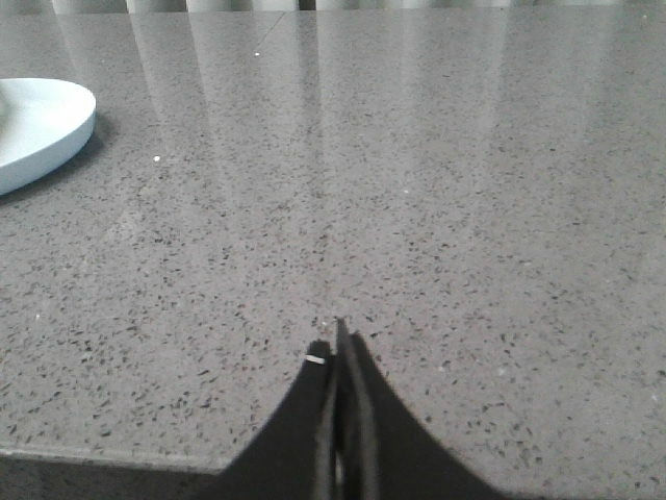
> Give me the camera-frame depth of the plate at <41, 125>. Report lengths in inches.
14 inches
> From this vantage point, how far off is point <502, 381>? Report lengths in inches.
7 inches
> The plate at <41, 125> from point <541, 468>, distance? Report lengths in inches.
15 inches
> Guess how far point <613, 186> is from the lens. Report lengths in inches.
11 inches
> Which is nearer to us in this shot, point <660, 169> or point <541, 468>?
Point <541, 468>
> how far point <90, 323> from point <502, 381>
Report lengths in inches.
6 inches
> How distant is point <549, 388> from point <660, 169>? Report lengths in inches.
7 inches
